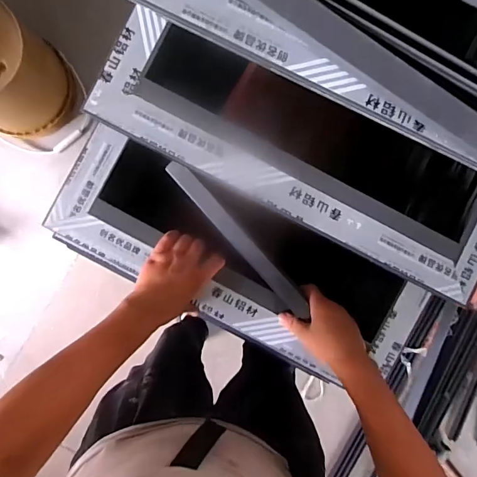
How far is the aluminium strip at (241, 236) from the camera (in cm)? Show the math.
Edge pixels: (169, 162), (309, 317)
Real span ≈ 29.3 cm
Apparent span = √((309 - 169)² + (317 - 162)²) = 209 px
Focal length ≈ 420 px
Distance = focal length · real span / apparent span = 420 · 29.3 / 209 = 58.9 cm
